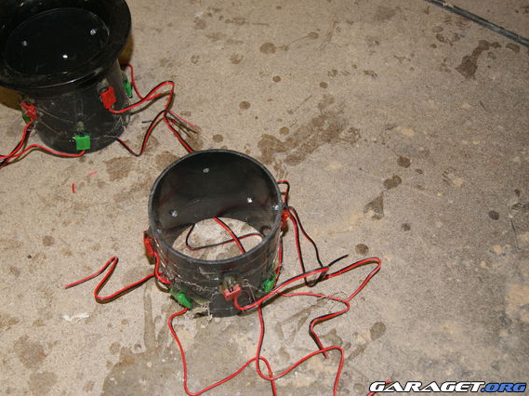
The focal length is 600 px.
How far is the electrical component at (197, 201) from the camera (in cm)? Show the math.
Edges: (214, 149), (214, 316)
Physical size ≈ 14.1 cm
Size in the image = 316 − 149 = 167 px
Distance = focal length × physical size / size in the image = 600 × 14.1 / 167 = 50.7 cm
